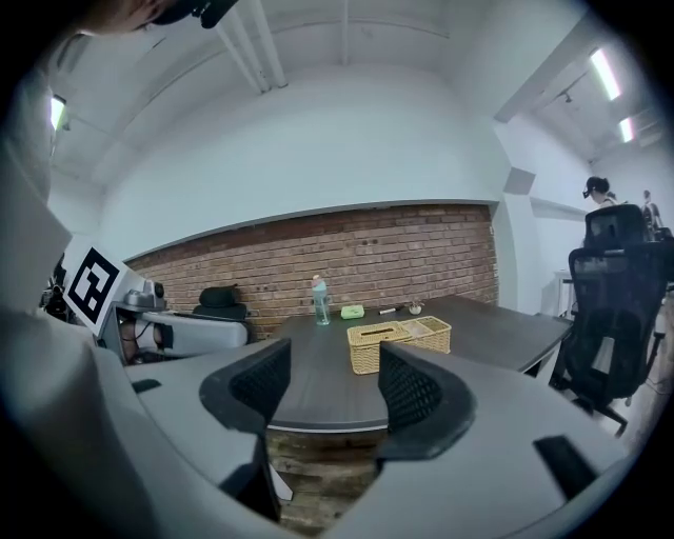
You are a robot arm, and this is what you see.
Prompt: How far back from the lens is pixel (356, 211), in cm? Return JSON.
Response: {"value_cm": 104.7}

Prompt: Would you say pixel (272, 290) is behind pixel (463, 355), depth-wise, from the camera's view? Return JSON.
Response: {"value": true}

Prompt: What's the spatial distance between pixel (369, 278) and pixel (356, 211), in cm? Return JSON.
Response: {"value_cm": 46.6}

Prompt: how far away is pixel (296, 402) from the camera in this shot
In cm, please. Return JSON.
Response: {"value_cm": 30.4}

Prompt: Of pixel (302, 215) and pixel (389, 315), which lies nearer to the camera? Return JSON.
Response: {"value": "pixel (389, 315)"}

Prompt: Please estimate how far pixel (389, 315) lies from pixel (302, 215). In cm, please. Return JSON.
Response: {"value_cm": 80.6}

Prompt: Give me the range from the camera to pixel (369, 278). In cm, please. Return JSON.
Response: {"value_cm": 104.2}

Prompt: Not the pixel distance, the real one: how far is pixel (296, 402) from pixel (272, 290), in cm? Return JSON.
Response: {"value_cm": 86.0}

